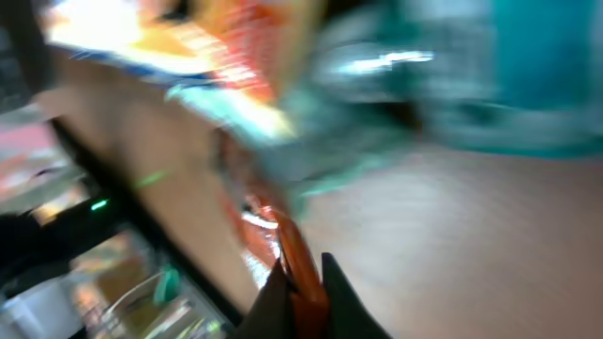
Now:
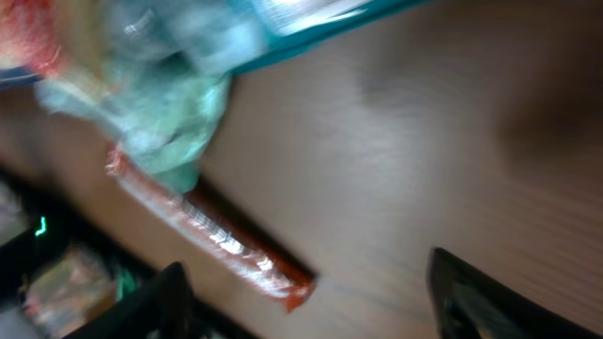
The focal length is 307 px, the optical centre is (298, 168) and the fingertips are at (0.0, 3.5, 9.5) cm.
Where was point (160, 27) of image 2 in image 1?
[397, 82]
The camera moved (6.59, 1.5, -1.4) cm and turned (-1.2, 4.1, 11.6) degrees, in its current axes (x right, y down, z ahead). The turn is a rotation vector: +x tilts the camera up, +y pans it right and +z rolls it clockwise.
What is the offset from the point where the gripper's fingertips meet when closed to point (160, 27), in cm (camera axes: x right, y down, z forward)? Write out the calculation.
Same point in image 1: (397, 82)
Lens distortion: small
Without the rotation = (397, 82) rotated by (1.2, -4.1, -11.6) degrees = (354, 61)
Parallax in x = 354 - 160 = 194 px
Pixels from centre = 354 - 298 = 56 px
Depth = (focal length × move right - pixels from centre × move ahead) / parallax = (307 × 6.59 - 56 × (-1.4)) / 194 = (2023.13 - (-78.4)) / 194 = 2101.53 / 194 = 10.8 cm
Right of the camera = (x - centre x) × depth / focal length = (160 - 298) × 10.8 / 307 = -4.9 cm
Down from the camera = (y - centre y) × depth / focal length = (27 - 168) × 10.8 / 307 = -5.0 cm
Offset = (right, down, depth) - fingertips = (-4.9, -5.0, 10.8) - (0.0, 3.5, 9.5) = (-4.9, -8.5, 1.3) cm
If I closed now, would that point be between the fingertips? no
